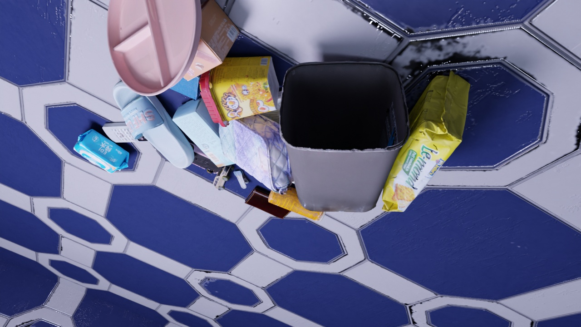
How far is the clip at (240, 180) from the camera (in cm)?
108.6
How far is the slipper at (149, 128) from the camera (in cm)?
95.4
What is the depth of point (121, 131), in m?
1.04
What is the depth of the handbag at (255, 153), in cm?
85.1
